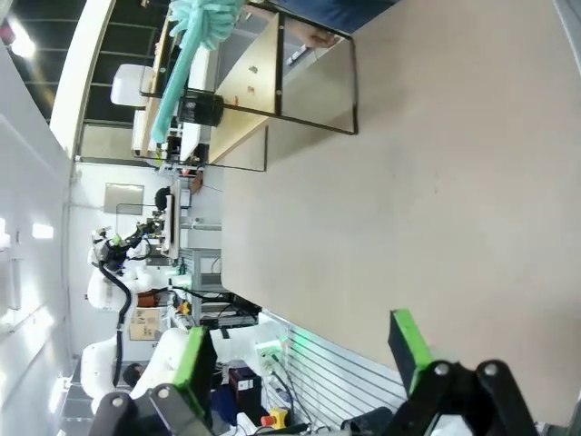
Who's farther from the camera here, the spot at x=286, y=284 or the spot at x=193, y=183? -> The spot at x=193, y=183
In this image, which is closer: the spot at x=68, y=252 or the spot at x=352, y=320? -> The spot at x=352, y=320
What's the camera's distance to the spot at x=540, y=263? A rough figure will do. -> 26 cm
Judging from the image, how far is the spot at x=193, y=183 from the spot at x=286, y=284? A rough figure will do. -> 376 cm
Which sits closer to the camera, the spot at x=182, y=300 or the spot at x=248, y=258, in this frame? -> The spot at x=248, y=258
What is the true 3D distance from the spot at x=182, y=300 to the spot at x=352, y=320? A rough figure will do. -> 184 cm
